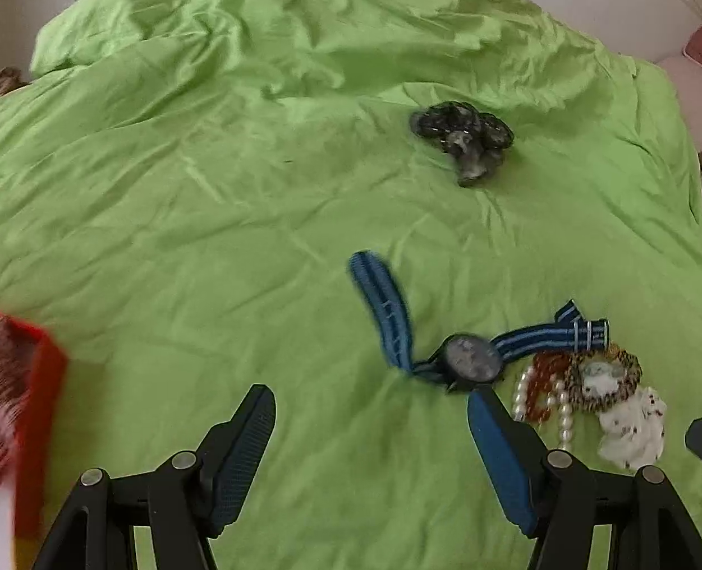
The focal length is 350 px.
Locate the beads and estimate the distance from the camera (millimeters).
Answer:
(544,391), 189 millimeters

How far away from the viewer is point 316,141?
28.7 cm

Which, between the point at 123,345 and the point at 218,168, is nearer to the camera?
the point at 123,345

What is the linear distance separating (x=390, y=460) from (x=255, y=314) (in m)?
0.108

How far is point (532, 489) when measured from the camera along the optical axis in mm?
60

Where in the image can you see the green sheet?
(207, 206)

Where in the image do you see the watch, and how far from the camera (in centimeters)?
(471, 360), 18.5 centimeters

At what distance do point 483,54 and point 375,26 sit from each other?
13.0cm

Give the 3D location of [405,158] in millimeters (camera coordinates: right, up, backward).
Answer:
(50, 119, -305)

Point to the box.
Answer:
(39, 374)

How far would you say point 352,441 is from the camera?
0.514ft

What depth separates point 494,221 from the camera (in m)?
0.273

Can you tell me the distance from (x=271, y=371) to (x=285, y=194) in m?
0.136

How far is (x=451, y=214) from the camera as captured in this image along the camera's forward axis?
267mm

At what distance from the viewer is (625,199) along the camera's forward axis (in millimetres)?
327

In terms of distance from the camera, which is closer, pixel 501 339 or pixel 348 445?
pixel 348 445

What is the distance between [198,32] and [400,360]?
0.418m

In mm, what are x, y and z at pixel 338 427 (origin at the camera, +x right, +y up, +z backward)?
(-7, -70, -160)

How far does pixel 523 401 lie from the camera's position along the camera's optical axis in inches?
7.14

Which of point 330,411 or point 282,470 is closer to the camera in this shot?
point 282,470

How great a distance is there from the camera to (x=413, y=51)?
0.314m
